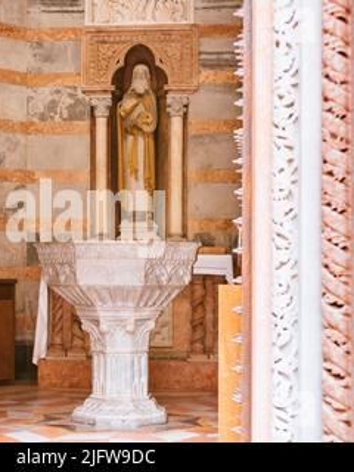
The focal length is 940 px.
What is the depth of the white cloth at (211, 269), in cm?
812.5
